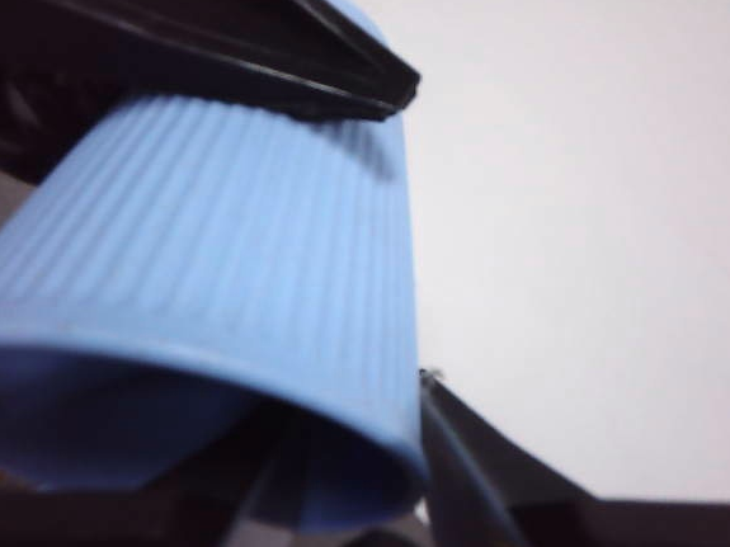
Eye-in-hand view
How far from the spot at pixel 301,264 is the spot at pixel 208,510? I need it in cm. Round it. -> 4 cm
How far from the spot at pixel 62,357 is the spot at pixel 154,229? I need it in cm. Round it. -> 7 cm
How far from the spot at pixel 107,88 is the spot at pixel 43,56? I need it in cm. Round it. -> 3 cm
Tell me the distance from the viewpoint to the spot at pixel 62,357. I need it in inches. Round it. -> 5 in
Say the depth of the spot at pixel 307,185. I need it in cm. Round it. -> 10 cm
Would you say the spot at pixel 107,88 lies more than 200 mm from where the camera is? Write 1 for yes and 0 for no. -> 0
